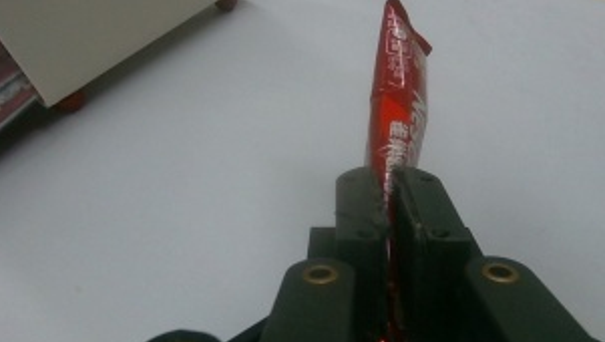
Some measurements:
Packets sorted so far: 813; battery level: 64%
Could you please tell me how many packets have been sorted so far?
So far, 813 packets have been sorted.
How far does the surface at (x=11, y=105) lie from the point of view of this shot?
roughly 22.1 centimetres
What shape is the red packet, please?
Long and narrow, like a stick
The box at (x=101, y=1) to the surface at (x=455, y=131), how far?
roughly 19.1 centimetres
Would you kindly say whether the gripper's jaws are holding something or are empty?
The jaws are closed around a shiny red packet.
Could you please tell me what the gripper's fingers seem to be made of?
Dark plastic, it seems
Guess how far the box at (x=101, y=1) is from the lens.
roughly 22.9 centimetres
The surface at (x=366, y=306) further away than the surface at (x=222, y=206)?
no
